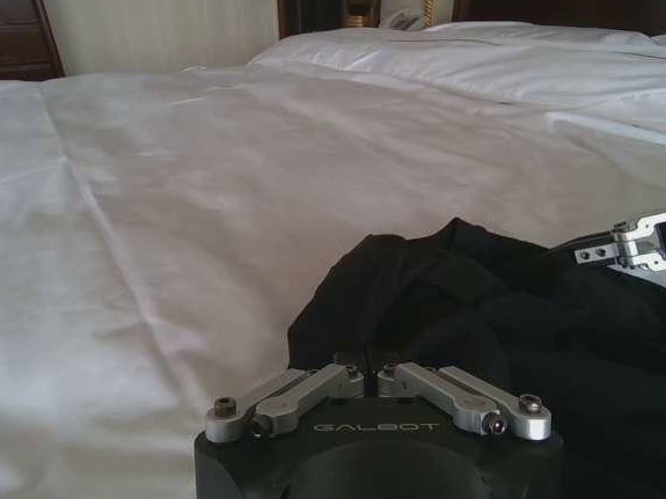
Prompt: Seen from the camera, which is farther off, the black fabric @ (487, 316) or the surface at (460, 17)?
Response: surface at (460, 17)

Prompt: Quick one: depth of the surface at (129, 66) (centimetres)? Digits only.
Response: 298.6

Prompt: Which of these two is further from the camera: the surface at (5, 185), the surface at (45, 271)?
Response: surface at (5, 185)

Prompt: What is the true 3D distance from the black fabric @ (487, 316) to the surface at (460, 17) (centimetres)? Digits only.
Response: 217.8

